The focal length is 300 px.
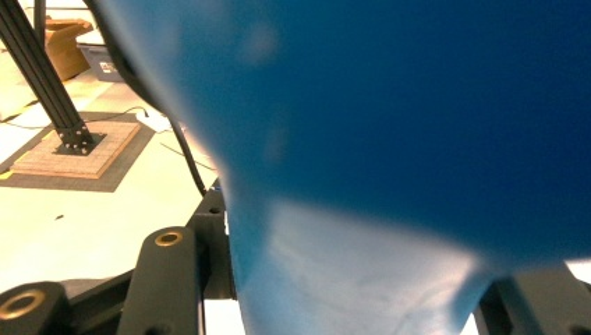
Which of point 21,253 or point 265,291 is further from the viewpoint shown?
point 21,253

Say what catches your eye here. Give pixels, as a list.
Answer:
- blue bottle (390,105)

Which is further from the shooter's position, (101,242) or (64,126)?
(64,126)

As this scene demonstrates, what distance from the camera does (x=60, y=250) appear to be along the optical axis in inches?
41.63

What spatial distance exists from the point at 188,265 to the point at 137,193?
1.367 m

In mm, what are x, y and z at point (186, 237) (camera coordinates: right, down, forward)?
(-28, 18, 77)

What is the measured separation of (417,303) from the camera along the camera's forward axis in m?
0.067

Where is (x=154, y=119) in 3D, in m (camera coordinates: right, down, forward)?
(-0.784, -0.264, 1.679)

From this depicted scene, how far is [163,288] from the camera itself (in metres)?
0.062

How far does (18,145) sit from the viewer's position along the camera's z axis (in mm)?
1537

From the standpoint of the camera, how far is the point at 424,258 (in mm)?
60

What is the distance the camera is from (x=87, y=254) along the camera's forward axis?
3.428 feet

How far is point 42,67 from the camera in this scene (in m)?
1.226

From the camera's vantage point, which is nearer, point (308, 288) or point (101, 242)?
point (308, 288)

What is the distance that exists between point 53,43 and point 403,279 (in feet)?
8.649

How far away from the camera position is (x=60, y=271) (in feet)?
3.272

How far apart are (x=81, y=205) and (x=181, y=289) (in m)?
1.434

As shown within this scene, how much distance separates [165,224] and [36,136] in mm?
1069
